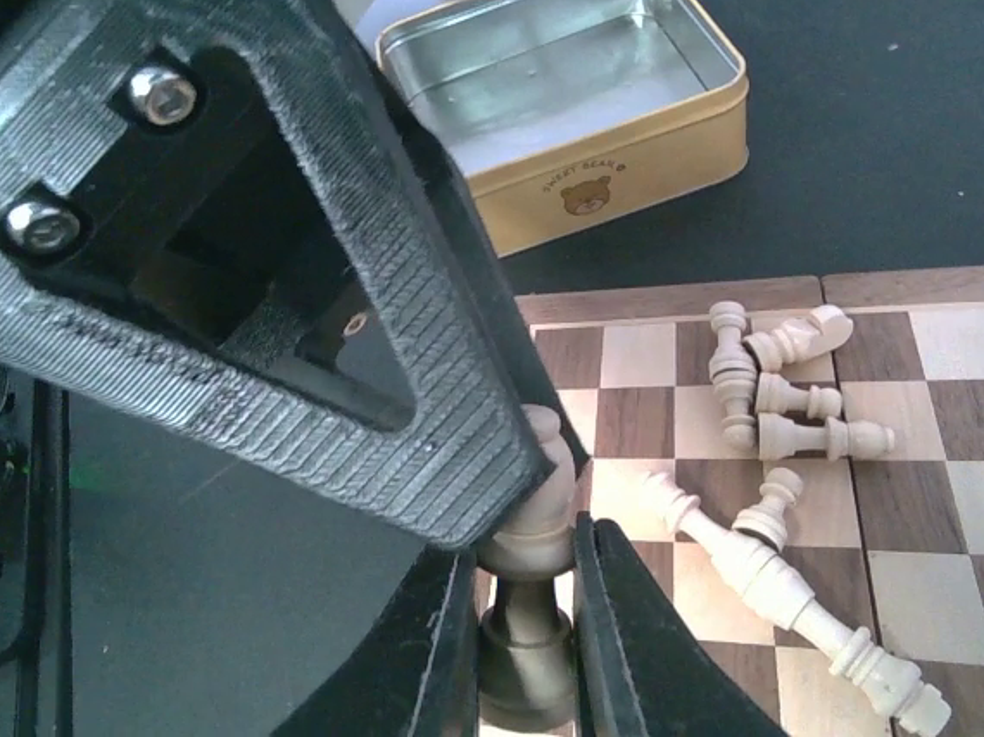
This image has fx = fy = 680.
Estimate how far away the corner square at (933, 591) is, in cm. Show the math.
True size: about 3.0 cm
Edges: (930, 658), (935, 555)
Apparent size = sqrt((935 - 930)^2 + (658 - 555)^2) = 103 px
Depth = focal length * true size / apparent size = 680 * 3.0 / 103 = 19.8 cm
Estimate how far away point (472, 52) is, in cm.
46.7
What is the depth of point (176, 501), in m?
0.329
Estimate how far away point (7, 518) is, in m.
0.336
